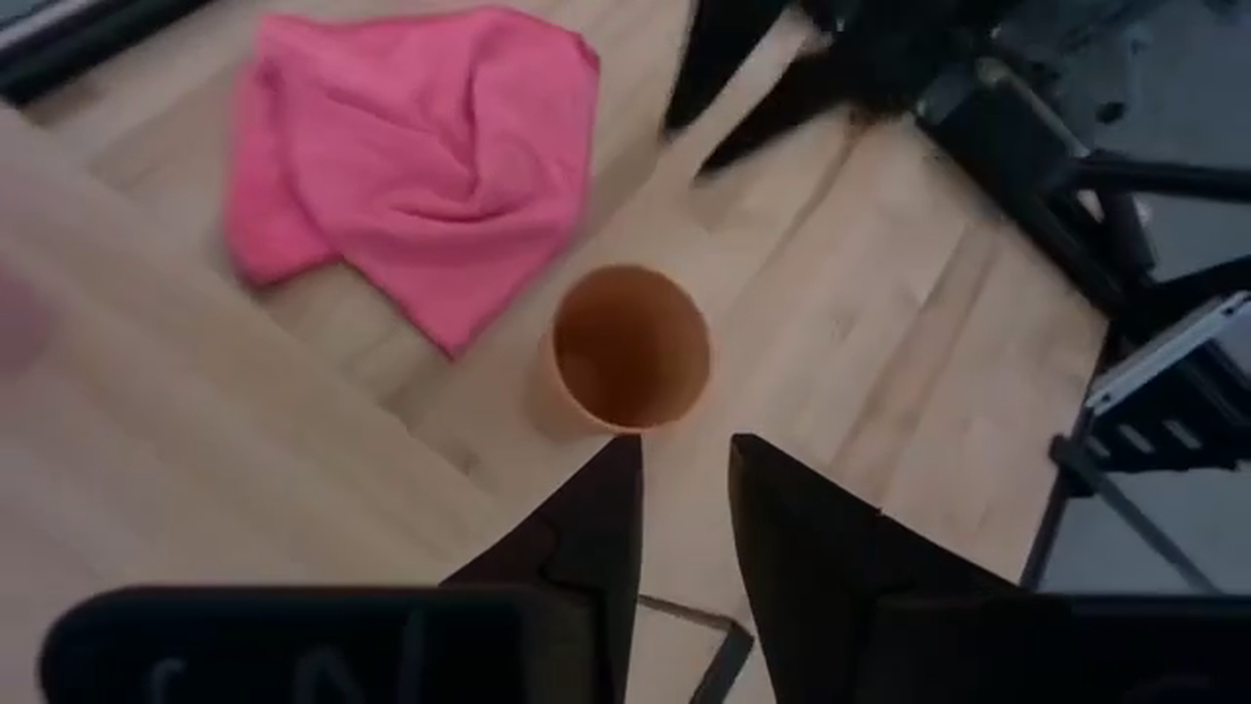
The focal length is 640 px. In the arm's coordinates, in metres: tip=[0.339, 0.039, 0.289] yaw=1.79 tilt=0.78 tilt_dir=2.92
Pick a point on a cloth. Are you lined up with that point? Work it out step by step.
Cloth: at (399, 145)
Where the gripper would land if it went straight down: (453, 547)
Error right in the image ≈ -0.061 m
Error up in the image ≈ 0.243 m
Image right, in the arm's axes = (cos(yaw), sin(yaw)) = (cos(1.79), sin(1.79)) = (-0.217, 0.976)
Image up, in the arm's axes = (-sin(yaw), cos(yaw)) = (-0.976, -0.217)
Move = error right · image right + error up · image up = -0.061 · (-0.217, 0.976) + 0.243 · (-0.976, -0.217) = (-0.224, -0.112) m
New position = tip + move = (0.339, 0.039) + (-0.224, -0.112) = (0.115, -0.073) m
Length of the move = √((-0.224)² + (-0.112)²) = 0.250 m
Lined up (within 0.02 m)? 0.250 ≥ 0.02, so no
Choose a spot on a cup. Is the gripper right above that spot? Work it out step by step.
Cup: at (626, 351)
Where the gripper would land if it went straight down: (453, 547)
Error right in the image ≈ 0.090 m
Error up in the image ≈ 0.119 m
Image right, in the arm's axes = (cos(yaw), sin(yaw)) = (cos(1.79), sin(1.79)) = (-0.217, 0.976)
Image up, in the arm's axes = (-sin(yaw), cos(yaw)) = (-0.976, -0.217)
Move = error right · image right + error up · image up = 0.090 · (-0.217, 0.976) + 0.119 · (-0.976, -0.217) = (-0.136, 0.062) m
New position = tip + move = (0.339, 0.039) + (-0.136, 0.062) = (0.203, 0.101) m
Length of the move = √((-0.136)² + 0.062²) = 0.149 m
Lined up (within 0.02 m)? 0.149 ≥ 0.02, so no
